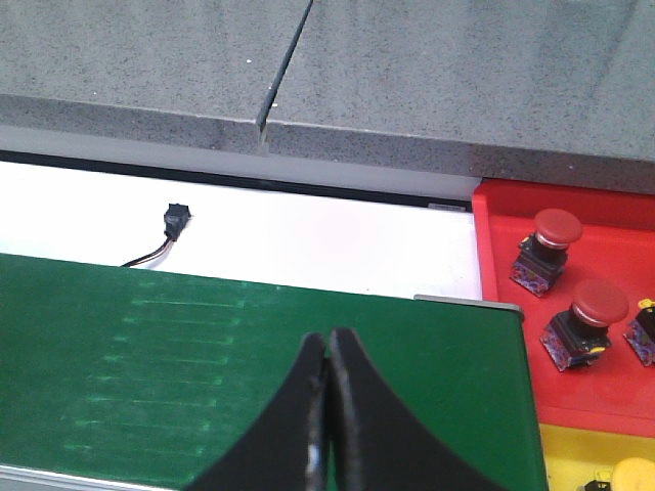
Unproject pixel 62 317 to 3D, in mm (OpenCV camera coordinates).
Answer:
(-183, 56, 344)

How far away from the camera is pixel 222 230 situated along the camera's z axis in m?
0.50

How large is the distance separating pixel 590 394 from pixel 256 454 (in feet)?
1.28

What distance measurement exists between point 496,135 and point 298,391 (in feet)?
1.38

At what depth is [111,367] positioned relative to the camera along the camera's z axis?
1.052 ft

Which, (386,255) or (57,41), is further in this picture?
(57,41)

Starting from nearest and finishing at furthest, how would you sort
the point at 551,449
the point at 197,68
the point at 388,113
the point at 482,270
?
the point at 551,449 → the point at 482,270 → the point at 388,113 → the point at 197,68

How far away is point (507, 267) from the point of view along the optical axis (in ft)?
1.54

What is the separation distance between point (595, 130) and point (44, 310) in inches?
18.90

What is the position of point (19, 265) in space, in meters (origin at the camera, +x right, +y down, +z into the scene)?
(-0.229, 0.022, 0.372)

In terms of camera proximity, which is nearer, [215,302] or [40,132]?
[215,302]

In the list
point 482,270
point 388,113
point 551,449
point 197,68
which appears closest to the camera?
point 551,449

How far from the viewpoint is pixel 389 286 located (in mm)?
455

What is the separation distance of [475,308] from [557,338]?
0.09 m

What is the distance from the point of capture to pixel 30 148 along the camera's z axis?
1.833ft

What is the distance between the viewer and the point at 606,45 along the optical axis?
0.59 m

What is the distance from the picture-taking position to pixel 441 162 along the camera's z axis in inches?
18.52

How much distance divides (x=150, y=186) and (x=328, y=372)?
0.49 metres

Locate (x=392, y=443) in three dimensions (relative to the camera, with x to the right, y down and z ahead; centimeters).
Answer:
(0.9, 2.9, 7.1)

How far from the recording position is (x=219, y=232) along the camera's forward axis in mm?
495

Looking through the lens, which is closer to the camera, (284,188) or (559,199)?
(559,199)

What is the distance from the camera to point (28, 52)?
536mm

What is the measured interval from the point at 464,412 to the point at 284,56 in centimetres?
40.7
